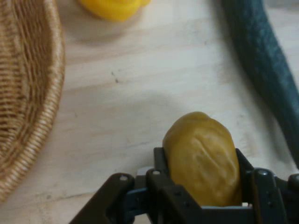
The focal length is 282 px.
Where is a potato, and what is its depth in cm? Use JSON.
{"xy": [203, 155], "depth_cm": 15.4}
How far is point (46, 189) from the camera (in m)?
0.245
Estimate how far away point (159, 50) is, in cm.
27.7
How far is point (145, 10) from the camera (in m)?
0.285
